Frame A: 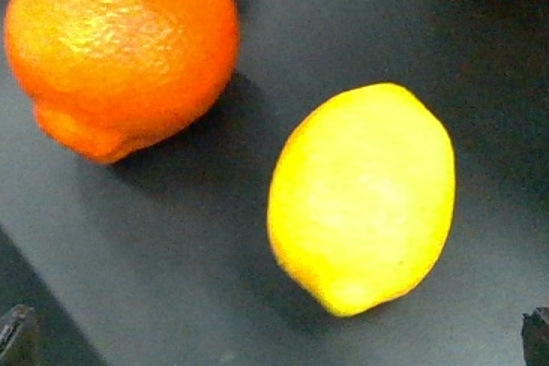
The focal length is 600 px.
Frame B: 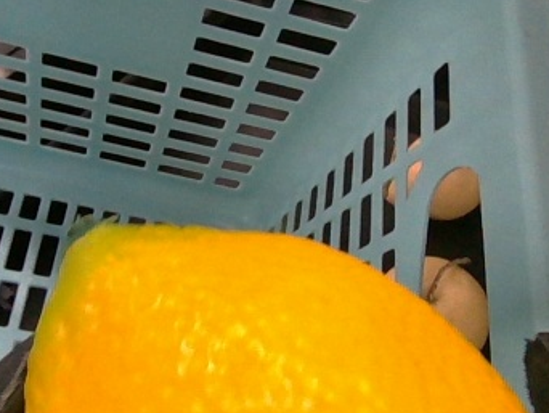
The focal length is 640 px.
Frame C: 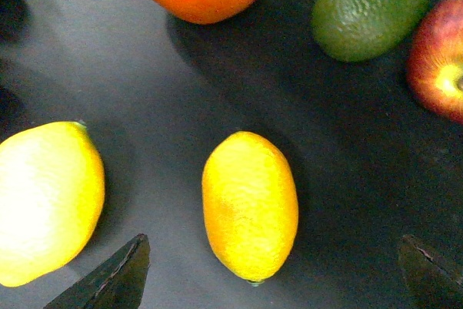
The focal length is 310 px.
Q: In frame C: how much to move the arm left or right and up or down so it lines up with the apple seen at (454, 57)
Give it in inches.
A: right 4.0; up 1.7
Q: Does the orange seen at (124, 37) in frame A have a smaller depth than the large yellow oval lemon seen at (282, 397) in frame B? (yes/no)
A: no
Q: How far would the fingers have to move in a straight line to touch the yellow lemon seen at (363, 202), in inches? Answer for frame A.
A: 4.0
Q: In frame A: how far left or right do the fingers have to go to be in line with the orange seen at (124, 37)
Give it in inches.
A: left 1.8
